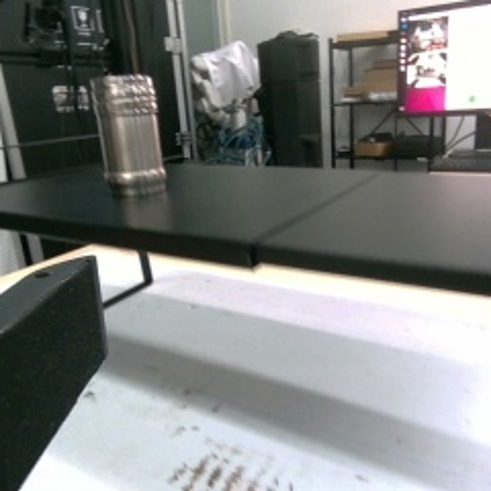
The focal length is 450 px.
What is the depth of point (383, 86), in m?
2.922
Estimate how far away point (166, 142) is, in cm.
236.2
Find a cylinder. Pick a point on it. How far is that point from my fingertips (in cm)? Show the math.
Where the fingertips would meet: at (313, 278), depth ≈ 11.2 cm
Cylinder: at (129, 121), depth ≈ 29.5 cm
Ahead = object depth - fingertip depth = 29.5 - 11.2 = 18.3 cm
Right of the fingertips ≈ -10.7 cm
Down from the fingertips ≈ -9.0 cm
Distance = √(ahead² + right² + down²) = √(18.3² + (-10.7)² + (-9.0)²) = 23.0 cm
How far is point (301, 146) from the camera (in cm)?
246.3
